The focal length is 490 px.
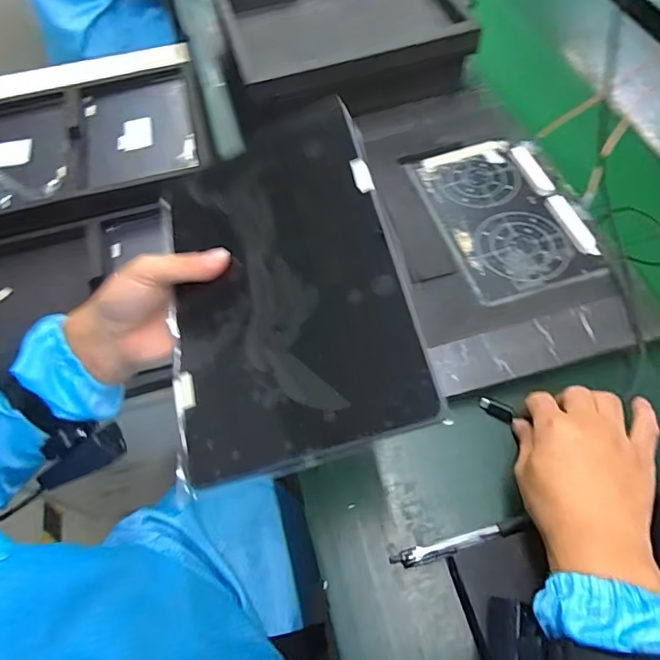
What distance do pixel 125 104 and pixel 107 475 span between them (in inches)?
24.92

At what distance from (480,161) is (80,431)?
1.654 ft

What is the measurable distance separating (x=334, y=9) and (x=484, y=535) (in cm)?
66.6

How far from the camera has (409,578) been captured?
41.1cm

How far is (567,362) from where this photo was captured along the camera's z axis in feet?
1.515

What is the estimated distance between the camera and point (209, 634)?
431 millimetres

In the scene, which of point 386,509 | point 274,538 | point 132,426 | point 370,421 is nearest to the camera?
point 370,421

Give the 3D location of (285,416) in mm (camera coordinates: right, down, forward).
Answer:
(-28, 52, 303)

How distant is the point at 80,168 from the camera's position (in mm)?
723

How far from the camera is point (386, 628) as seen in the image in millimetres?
392

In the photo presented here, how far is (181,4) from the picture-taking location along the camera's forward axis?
2.638 ft

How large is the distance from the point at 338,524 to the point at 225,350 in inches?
7.75

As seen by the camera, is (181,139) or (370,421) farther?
(181,139)

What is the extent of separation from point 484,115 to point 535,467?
445 mm

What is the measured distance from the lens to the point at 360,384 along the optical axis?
0.293 m

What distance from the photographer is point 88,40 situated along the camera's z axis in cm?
104.7

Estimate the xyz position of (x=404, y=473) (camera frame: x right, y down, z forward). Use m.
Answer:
(0.066, 0.126, 0.447)

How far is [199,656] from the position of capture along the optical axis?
1.289 feet

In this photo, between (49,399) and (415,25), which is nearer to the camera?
(49,399)

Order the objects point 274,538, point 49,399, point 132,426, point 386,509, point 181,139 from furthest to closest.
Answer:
point 181,139, point 132,426, point 274,538, point 386,509, point 49,399

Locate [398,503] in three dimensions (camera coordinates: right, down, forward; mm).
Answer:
(58, 149, 437)

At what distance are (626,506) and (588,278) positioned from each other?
237 mm

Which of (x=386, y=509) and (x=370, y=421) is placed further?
(x=386, y=509)
